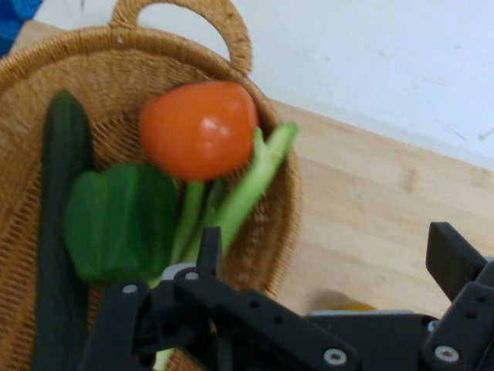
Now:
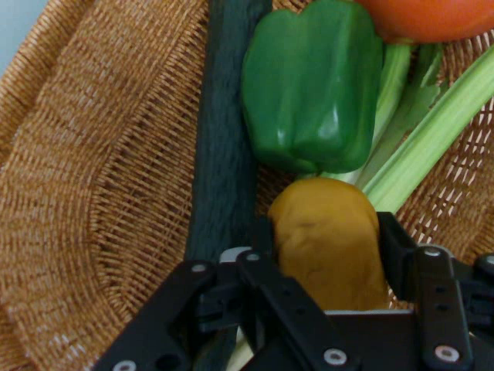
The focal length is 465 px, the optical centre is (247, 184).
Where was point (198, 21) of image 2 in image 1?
[39, 171]
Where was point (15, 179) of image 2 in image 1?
out of view
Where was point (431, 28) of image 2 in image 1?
[193, 175]
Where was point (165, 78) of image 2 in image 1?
[13, 220]
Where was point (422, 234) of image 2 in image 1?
hidden
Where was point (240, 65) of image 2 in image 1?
[64, 212]
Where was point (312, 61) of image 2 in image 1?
[110, 210]
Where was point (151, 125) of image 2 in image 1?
[6, 261]
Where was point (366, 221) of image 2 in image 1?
hidden
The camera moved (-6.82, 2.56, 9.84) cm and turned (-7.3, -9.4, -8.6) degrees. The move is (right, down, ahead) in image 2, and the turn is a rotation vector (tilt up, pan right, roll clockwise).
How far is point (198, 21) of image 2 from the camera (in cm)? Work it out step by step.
Same point in image 1: (39, 171)
Lens distortion: small
Corrected for the turn = (39, 171) rotated by (7.3, 9.4, 8.6) degrees = (131, 89)
Shift in y = 89 - 21 = 68 px
Pixels from centre = 89 - 184 = -95 px
Depth = (focal length * move down - pixels from centre * move ahead) / shift = (465 * 2.56 - (-95) * 9.84) / 68 = (1190.4 - (-934.8)) / 68 = 2125.2 / 68 = 31.3 cm
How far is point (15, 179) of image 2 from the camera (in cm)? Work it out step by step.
Same point in image 1: out of view, so can't triangulate
Depth by eye: about 28.0 cm
